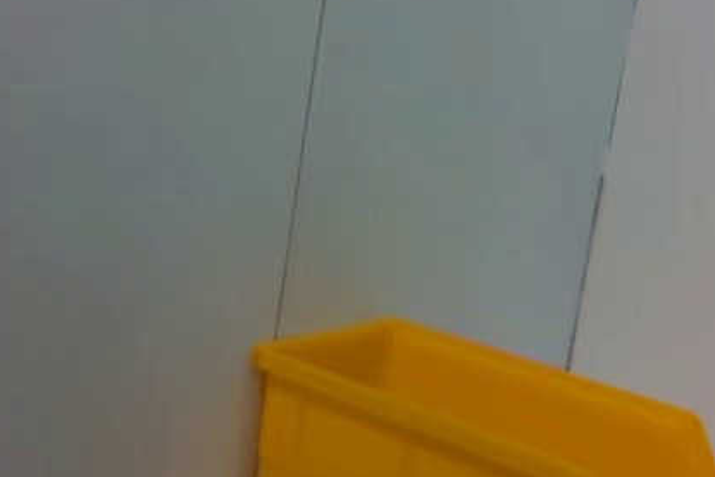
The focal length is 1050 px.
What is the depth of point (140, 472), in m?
0.50
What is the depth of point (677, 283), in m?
0.82
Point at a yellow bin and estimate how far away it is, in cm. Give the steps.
Pixel: (409, 433)
Edge pixels: (261, 450), (708, 450)
Size in pixels = 708 − 261 = 447 px
Actual size ≈ 22.4 cm
Distance from the camera = focal length × actual size / size in pixels = 1050 × 22.4 / 447 = 52.6 cm
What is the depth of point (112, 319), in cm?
46.6
